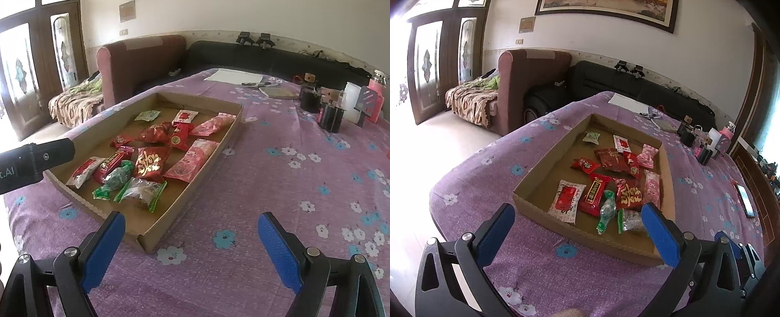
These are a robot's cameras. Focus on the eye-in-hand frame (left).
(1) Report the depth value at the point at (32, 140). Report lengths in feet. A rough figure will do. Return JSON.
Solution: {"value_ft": 6}
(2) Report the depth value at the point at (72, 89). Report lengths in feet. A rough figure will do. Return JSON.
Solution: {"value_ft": 7}
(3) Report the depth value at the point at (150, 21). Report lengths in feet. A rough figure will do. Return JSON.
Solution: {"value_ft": 6}
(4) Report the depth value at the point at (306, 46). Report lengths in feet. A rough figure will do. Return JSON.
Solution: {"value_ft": 4}
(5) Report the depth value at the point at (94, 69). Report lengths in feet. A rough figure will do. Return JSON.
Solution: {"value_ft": 9}
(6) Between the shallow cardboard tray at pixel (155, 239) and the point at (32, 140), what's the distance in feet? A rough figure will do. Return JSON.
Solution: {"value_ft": 9}
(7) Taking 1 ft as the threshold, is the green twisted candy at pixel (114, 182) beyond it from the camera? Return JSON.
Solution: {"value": false}
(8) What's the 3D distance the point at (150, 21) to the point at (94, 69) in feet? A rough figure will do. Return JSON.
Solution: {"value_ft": 5}
